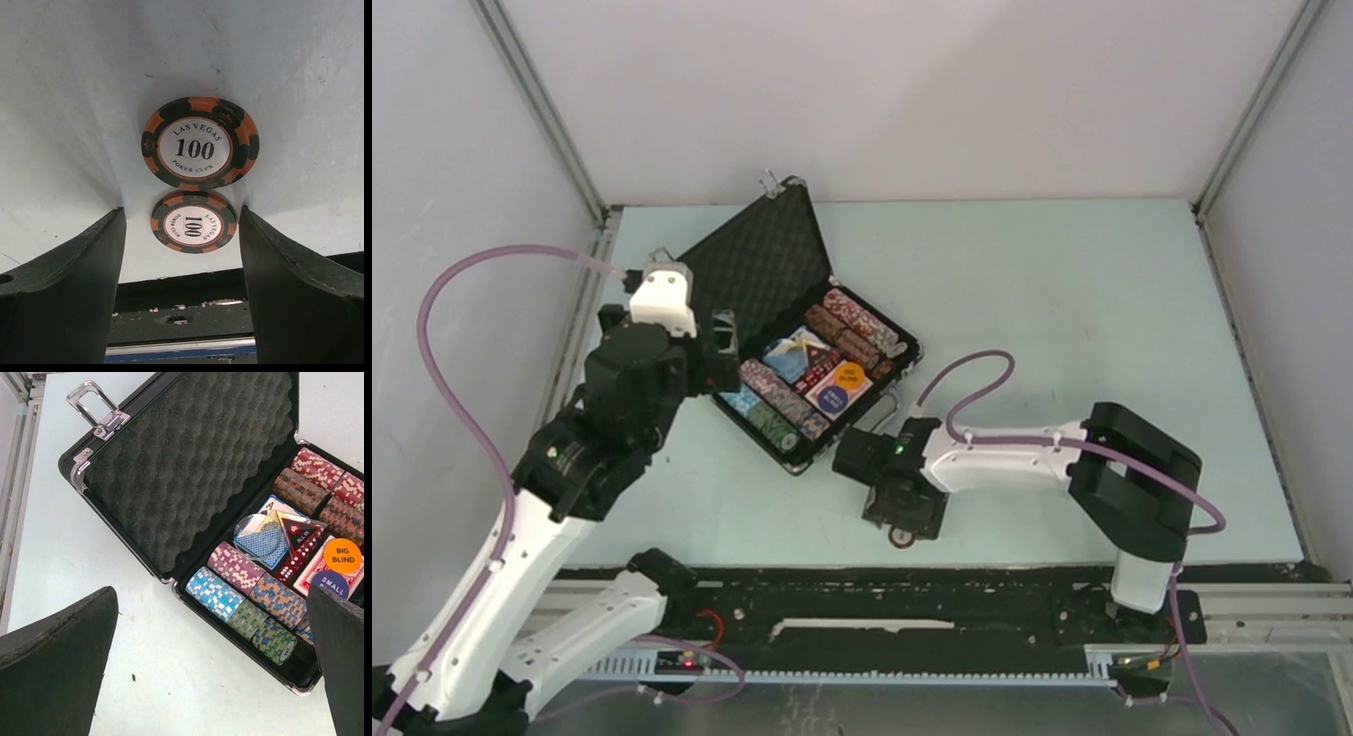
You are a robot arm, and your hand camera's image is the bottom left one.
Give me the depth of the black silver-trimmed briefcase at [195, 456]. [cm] The camera is 34.6 centimeters from the black silver-trimmed briefcase at [195, 456].
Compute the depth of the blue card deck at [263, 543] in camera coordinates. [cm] Its depth is about 42.1 centimeters.
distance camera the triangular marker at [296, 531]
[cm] The depth is 42.2 centimeters.
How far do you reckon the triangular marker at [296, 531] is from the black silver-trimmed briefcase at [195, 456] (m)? That's roughly 0.175 meters.
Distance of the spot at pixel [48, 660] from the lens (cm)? It's 9.1 centimeters away.
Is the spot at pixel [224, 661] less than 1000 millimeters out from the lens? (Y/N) Y
